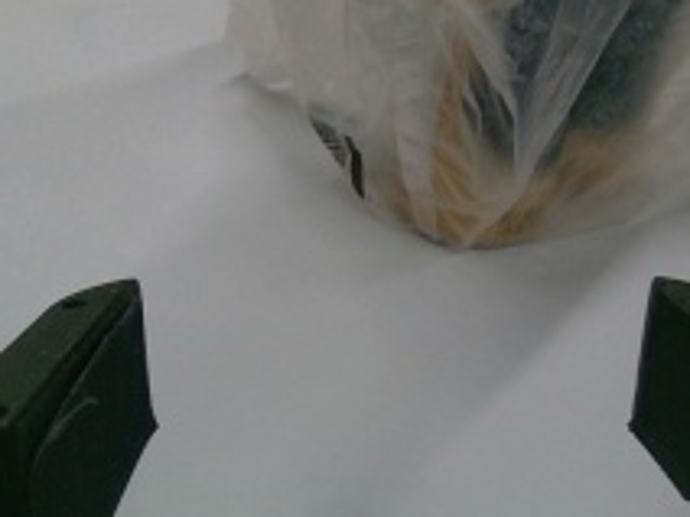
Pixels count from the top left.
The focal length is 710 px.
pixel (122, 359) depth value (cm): 8.6
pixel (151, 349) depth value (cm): 20.5
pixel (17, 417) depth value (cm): 6.3
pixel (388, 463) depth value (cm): 18.5
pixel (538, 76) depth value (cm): 21.7
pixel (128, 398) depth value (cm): 8.8
